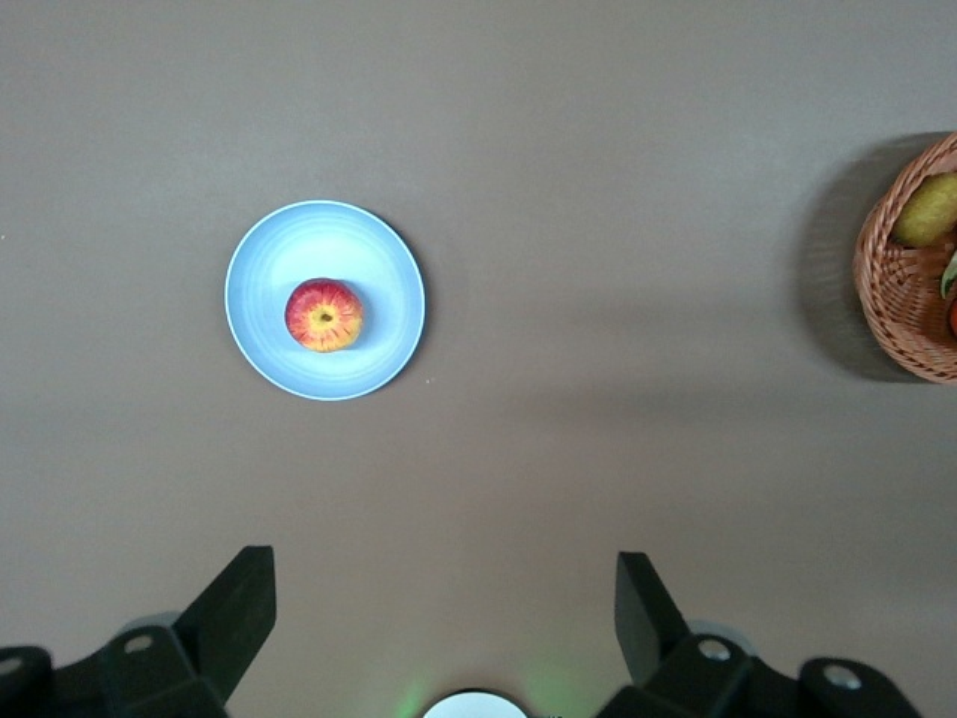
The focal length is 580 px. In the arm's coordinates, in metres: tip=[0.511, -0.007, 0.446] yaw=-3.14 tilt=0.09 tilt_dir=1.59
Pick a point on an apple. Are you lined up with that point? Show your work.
Apple: pixel (323, 310)
Where the gripper would land: (472, 348)
Gap right in the picture ≈ -0.137 m
Gap up in the picture ≈ 0.048 m
Picture right, in the arm's axes = (cos(yaw), sin(yaw)) = (cos(-3.14), sin(-3.14)) = (-1.000, -0.002)
Picture up, in the arm's axes = (-sin(yaw), cos(yaw)) = (0.002, -1.000)
Move = gap right * picture right + gap up * picture up = -0.137 * (-1.000, -0.002) + 0.048 * (0.002, -1.000) = (0.137, -0.048) m
Target = tip + move = (0.511, -0.007) + (0.137, -0.048) = (0.648, -0.055) m
Length of the move = sqrt(0.137^2 + (-0.048)^2) = 0.145 m
Lined up (within 0.02 m)? 0.145 >= 0.02, so no
